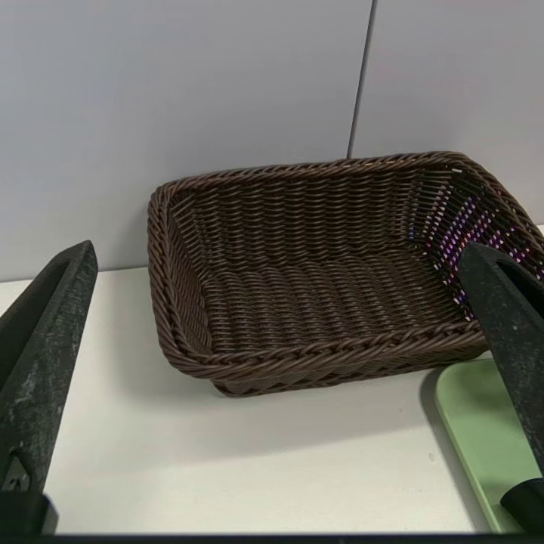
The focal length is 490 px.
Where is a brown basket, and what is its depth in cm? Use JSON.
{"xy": [304, 251], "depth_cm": 47.8}
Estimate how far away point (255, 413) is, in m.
0.385
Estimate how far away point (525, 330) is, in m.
0.092
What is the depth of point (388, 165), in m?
0.435
